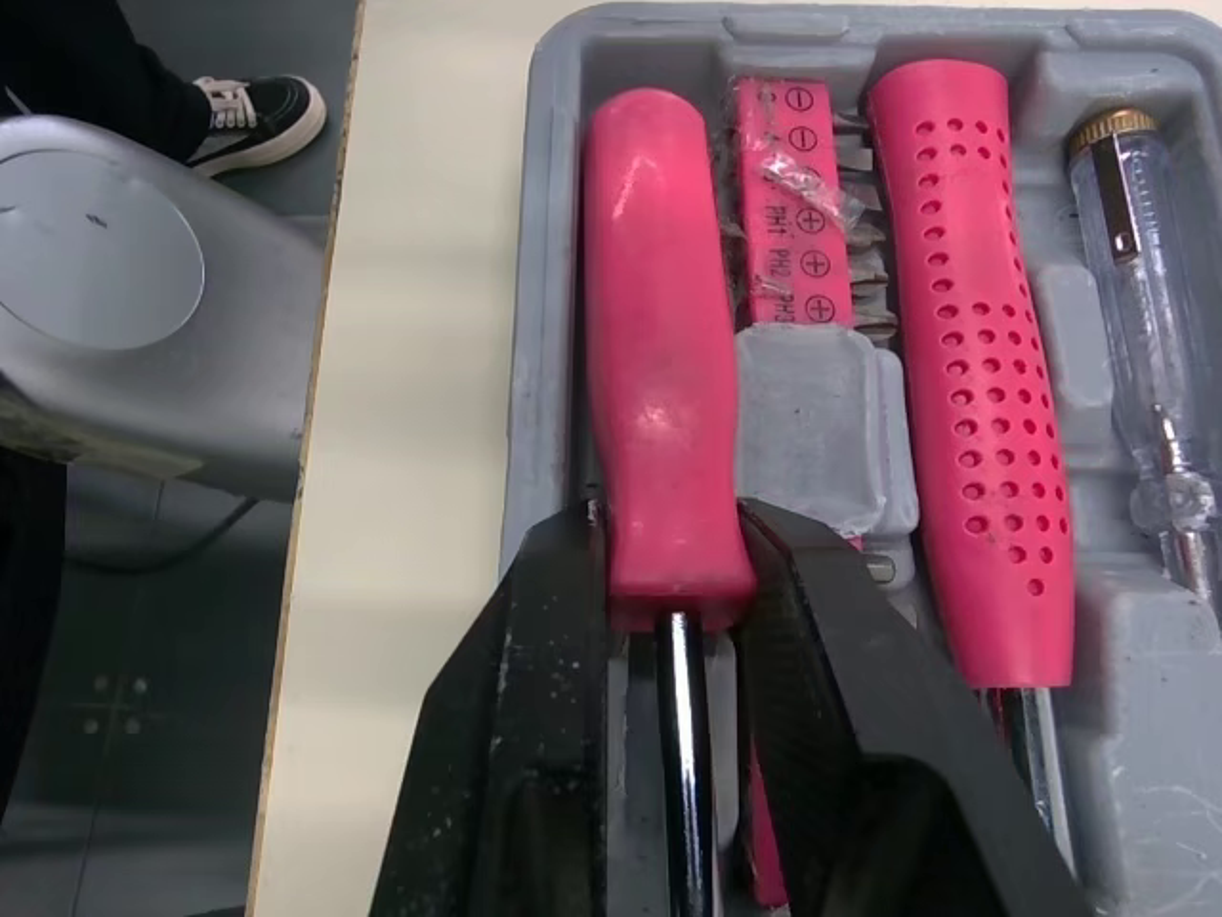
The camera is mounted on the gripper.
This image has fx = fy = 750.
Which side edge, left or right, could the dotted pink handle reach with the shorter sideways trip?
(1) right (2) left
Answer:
1
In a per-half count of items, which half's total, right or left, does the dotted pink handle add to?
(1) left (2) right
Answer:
2
